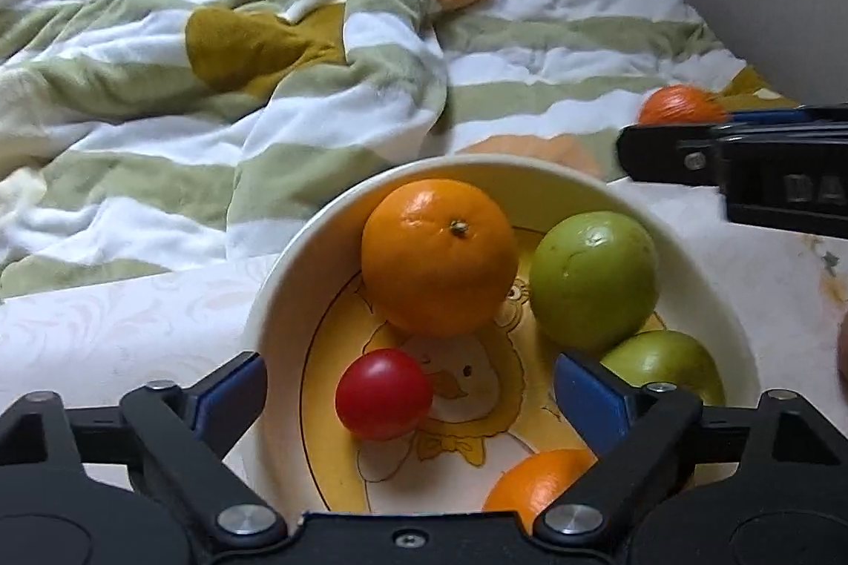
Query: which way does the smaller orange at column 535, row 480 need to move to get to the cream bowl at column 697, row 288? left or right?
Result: right
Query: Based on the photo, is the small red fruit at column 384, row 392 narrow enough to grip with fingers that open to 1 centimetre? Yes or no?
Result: No
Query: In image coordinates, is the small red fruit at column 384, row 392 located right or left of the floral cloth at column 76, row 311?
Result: right
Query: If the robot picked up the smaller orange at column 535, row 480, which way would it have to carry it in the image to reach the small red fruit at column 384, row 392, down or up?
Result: up
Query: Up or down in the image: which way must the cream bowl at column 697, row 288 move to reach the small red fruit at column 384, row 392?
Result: down
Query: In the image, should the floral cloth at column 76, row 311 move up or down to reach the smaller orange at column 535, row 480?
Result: down
